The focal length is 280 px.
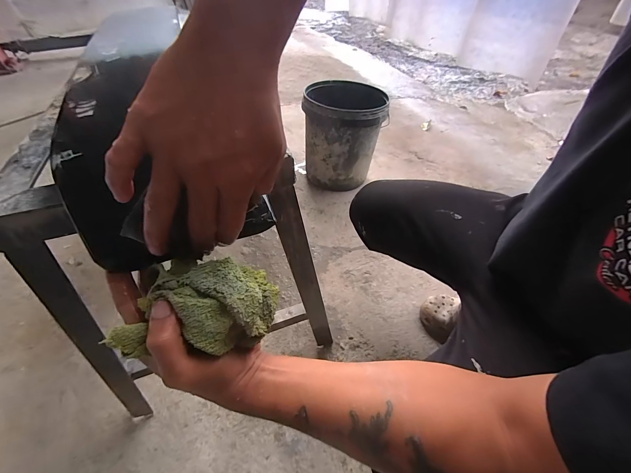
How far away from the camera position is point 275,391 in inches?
9.02

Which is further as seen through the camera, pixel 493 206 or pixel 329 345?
pixel 329 345

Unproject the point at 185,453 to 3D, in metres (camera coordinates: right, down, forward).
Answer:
(-0.247, 0.413, 0.529)

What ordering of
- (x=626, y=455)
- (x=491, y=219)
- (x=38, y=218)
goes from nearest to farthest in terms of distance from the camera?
(x=626, y=455) < (x=38, y=218) < (x=491, y=219)

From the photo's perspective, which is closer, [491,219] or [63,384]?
[491,219]

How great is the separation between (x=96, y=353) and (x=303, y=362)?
0.356m

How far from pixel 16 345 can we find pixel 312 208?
86.6cm

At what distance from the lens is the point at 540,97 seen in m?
2.010

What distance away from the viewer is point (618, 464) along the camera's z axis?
0.426 feet

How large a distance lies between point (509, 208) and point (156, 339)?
530 millimetres

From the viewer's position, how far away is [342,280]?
0.787 meters

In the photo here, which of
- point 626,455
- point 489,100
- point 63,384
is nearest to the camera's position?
point 626,455

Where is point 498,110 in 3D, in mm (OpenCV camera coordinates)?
(1249, -862, 1898)

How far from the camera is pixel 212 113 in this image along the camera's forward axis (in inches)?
6.61

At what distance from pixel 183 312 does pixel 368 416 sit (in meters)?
0.157

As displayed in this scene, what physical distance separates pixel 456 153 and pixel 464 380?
1.403 meters

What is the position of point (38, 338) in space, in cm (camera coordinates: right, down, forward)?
(-68.4, 25.3, 68.4)

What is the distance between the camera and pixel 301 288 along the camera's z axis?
47.9cm

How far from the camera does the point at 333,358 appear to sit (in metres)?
0.637

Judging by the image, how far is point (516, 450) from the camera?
0.583 feet

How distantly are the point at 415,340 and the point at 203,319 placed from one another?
61.4 centimetres

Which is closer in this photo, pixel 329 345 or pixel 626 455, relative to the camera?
pixel 626 455

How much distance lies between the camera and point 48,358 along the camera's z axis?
2.142 feet
